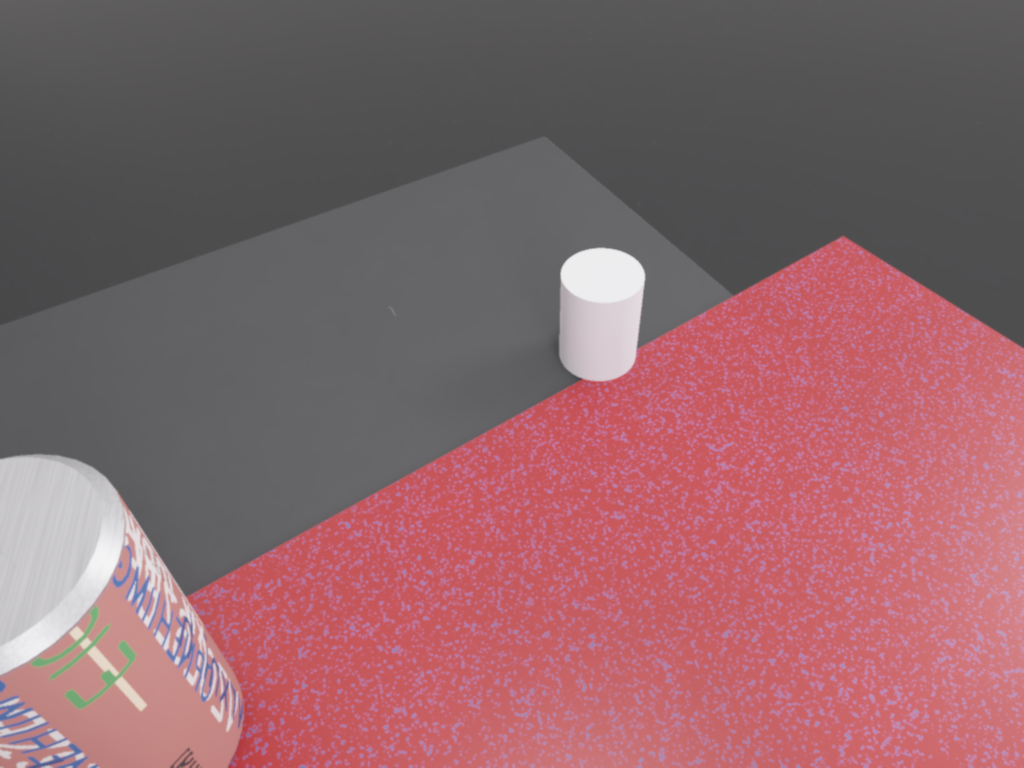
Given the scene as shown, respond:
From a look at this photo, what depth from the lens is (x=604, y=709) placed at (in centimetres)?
29.4

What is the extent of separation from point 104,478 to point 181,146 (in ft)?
7.708

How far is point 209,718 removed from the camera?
26.2cm

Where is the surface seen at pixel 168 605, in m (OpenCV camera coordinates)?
(-0.096, 0.062, 0.233)

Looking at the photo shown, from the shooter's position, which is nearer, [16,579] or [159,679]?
[16,579]

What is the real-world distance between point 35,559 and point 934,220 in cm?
217.1

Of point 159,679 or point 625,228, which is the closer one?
point 159,679

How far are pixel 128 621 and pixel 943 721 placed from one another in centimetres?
26.4

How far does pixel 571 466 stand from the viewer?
0.366 metres

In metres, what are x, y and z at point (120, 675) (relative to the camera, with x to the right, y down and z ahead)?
(-0.100, 0.075, 0.214)

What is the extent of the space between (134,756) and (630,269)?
26.5 centimetres

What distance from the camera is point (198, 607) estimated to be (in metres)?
0.325

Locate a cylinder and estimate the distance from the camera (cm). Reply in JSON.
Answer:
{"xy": [600, 313], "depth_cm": 36.8}

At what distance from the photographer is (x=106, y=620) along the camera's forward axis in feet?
0.665

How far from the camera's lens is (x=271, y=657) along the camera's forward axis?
311mm

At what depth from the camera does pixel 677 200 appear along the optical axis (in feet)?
6.846

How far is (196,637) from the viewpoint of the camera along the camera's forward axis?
254 millimetres

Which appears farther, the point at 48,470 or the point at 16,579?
the point at 48,470
